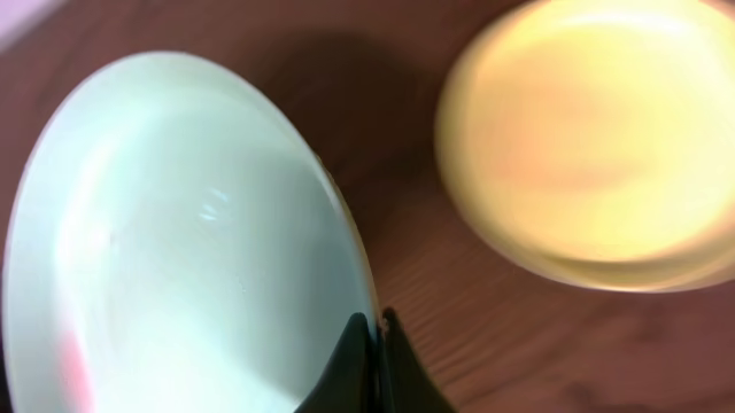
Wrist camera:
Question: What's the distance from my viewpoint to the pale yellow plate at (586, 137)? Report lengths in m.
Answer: Estimated at 0.236m.

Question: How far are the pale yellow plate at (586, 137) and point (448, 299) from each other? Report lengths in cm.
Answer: About 13.6cm apart.

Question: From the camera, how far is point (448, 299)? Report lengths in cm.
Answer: Point (448, 299) sits about 23.9cm away.

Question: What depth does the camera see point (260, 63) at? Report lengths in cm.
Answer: 31.1cm.

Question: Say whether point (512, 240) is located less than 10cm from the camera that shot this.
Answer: No.

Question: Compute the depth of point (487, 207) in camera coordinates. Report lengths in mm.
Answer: About 243mm from the camera.

